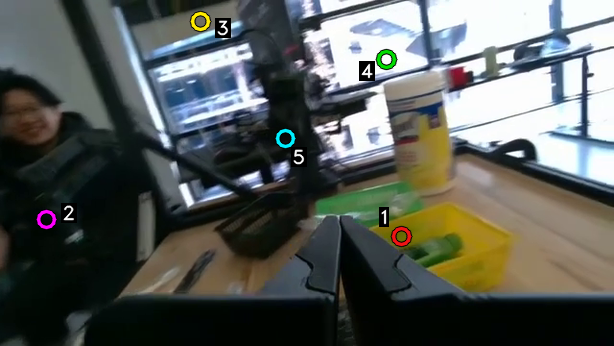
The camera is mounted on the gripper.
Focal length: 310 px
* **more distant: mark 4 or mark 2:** mark 4
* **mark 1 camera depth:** 16 inches
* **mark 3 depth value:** 114 inches
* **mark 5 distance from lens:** 20 inches
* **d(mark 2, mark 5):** 24 inches
